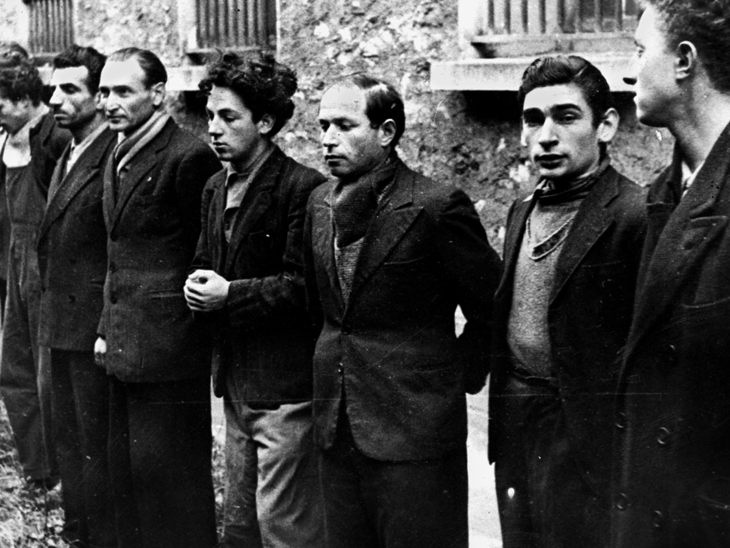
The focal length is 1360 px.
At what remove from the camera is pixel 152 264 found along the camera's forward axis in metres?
5.07

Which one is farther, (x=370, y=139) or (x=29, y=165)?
(x=29, y=165)

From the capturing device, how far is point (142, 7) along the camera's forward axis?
9151mm

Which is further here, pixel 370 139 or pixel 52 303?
pixel 52 303

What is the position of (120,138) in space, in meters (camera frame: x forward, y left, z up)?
(5.48, 0.99, 0.55)

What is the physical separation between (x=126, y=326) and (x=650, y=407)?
2.72 metres

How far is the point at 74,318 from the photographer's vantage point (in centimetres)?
555

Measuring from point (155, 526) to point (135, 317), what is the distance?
0.80 metres

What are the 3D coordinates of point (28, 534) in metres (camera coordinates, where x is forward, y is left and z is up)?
(5.90, 1.46, -1.13)

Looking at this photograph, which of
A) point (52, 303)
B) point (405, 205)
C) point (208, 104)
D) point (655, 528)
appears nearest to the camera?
point (655, 528)

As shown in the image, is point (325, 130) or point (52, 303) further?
point (52, 303)

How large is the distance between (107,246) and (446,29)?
6.20ft

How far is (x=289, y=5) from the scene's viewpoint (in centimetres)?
725

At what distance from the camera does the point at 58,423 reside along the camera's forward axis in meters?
5.90

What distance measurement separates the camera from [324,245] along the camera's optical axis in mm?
4080

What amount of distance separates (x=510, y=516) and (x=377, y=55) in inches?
133

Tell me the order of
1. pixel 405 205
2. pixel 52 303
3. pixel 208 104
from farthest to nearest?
pixel 52 303 → pixel 208 104 → pixel 405 205

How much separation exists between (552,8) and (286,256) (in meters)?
1.85

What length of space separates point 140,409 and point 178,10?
14.2ft

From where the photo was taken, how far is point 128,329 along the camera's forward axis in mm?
5051

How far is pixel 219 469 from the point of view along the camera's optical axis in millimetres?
6739

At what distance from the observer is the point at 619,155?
209 inches

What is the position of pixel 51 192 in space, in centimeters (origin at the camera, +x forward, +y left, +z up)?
(583, 135, 35)
